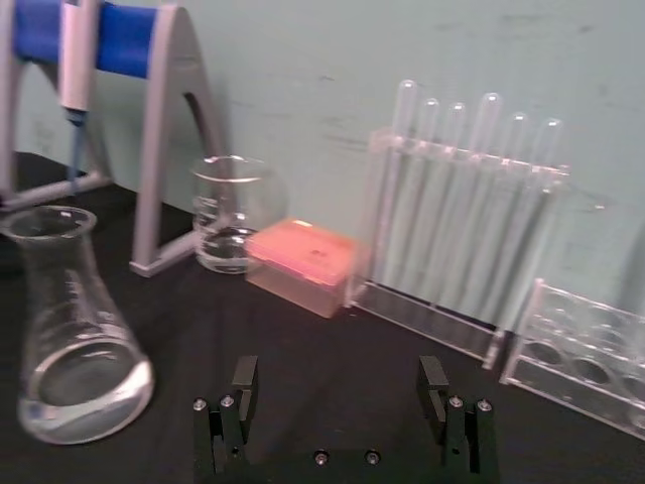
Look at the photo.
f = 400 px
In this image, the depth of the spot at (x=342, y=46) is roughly 39.8 centimetres.
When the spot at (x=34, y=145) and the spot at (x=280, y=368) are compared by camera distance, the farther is the spot at (x=34, y=145).
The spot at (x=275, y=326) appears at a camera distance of 39.3 centimetres.
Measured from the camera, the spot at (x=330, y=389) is 32.7 centimetres away.
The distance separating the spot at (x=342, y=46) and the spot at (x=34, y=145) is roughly 70.1 centimetres.
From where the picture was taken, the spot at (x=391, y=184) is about 41.6 centimetres away.
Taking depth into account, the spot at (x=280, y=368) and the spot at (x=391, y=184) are 21.5 centimetres apart.
